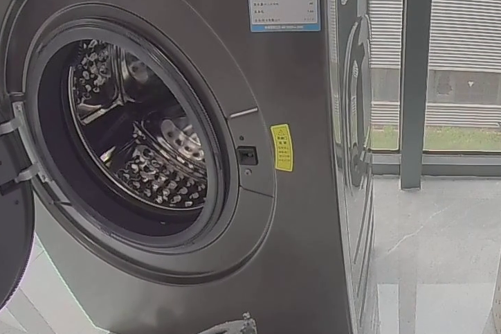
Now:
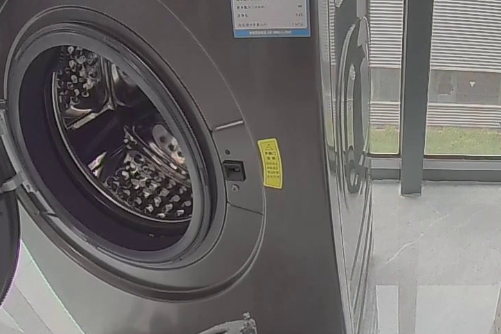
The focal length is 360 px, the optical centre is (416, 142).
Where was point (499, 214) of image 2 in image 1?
[496, 207]
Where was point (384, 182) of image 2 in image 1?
[384, 177]
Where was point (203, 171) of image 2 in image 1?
[217, 156]
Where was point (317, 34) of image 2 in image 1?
[326, 31]
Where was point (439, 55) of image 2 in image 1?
[437, 55]
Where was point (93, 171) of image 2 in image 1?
[104, 163]
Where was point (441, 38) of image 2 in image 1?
[438, 38]
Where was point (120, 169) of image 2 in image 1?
[129, 162]
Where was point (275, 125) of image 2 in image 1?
[287, 112]
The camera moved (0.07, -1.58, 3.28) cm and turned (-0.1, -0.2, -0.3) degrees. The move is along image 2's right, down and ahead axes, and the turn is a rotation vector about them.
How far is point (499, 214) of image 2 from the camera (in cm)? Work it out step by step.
Match in image 1: (496, 207)
Lens distortion: small
With the camera's turn undone = (496, 207) rotated by (0.1, 0.2, 0.3) degrees = (497, 207)
Parallax in y = 207 - 214 = -7 px, too small to triangulate
Depth by eye ≈ 106.2 cm
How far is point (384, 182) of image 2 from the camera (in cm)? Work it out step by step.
Match in image 1: (384, 177)
Lens distortion: small
With the camera's turn undone = (384, 177) rotated by (0.1, 0.2, 0.3) degrees = (385, 176)
Parallax in y = 176 - 182 = -6 px, too small to triangulate
Depth by eye ≈ 119.1 cm
